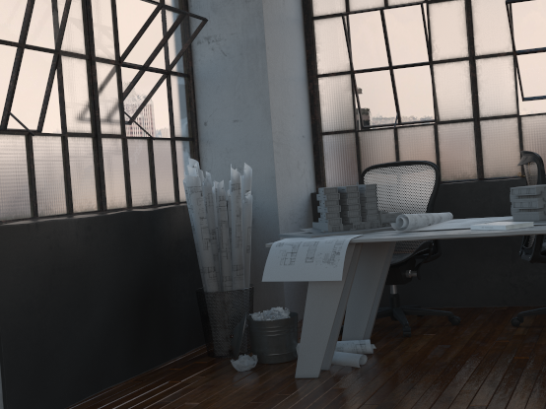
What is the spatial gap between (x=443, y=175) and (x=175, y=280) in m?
2.26

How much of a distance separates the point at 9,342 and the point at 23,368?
15 centimetres

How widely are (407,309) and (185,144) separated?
191 centimetres

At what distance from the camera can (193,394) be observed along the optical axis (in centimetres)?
430

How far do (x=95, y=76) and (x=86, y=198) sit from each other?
0.71 m

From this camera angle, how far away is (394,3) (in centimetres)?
652

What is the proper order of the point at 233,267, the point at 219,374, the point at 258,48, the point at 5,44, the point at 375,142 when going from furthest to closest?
the point at 375,142 → the point at 258,48 → the point at 233,267 → the point at 219,374 → the point at 5,44

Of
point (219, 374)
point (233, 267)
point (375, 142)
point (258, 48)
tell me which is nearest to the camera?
point (219, 374)

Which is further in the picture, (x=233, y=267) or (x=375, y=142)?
(x=375, y=142)

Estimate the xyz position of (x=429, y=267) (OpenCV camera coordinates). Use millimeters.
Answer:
(1143, 461, 6359)

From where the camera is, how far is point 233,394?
4234 mm

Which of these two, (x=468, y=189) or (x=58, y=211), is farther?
(x=468, y=189)

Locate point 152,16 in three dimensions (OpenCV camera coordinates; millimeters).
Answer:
(-726, -1134, 5276)

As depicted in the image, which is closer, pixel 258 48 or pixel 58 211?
pixel 58 211

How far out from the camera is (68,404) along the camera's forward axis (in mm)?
4268

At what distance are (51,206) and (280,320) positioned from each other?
4.52 ft

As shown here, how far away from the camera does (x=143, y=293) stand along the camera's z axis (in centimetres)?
497

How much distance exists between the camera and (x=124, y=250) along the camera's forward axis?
483 centimetres

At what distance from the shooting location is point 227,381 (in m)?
4.51

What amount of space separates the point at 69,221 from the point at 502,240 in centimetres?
318

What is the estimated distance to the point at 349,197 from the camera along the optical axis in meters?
4.79

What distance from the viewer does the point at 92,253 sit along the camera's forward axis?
4.54m

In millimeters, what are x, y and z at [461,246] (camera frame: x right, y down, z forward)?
(1364, 306, 6268)
